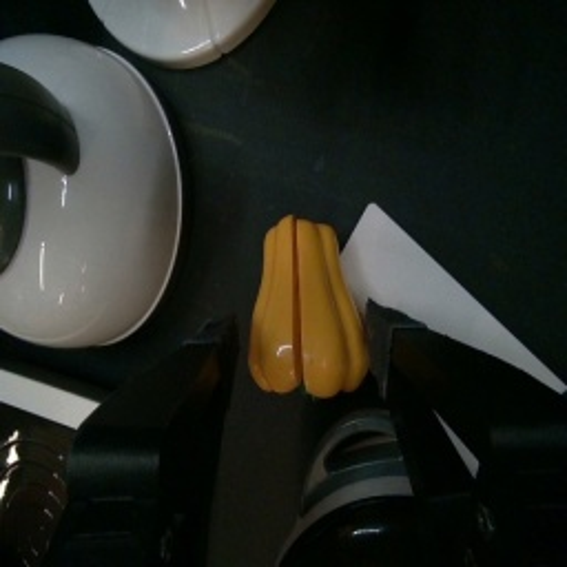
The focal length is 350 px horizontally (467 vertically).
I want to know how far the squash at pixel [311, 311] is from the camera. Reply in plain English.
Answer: The squash at pixel [311, 311] sits about 144 mm away.
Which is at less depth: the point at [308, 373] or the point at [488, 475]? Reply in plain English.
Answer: Pretty sure it's the point at [488, 475].
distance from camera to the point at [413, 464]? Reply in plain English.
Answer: Somewhere near 108 mm.
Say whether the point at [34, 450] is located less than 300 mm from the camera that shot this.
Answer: Yes.
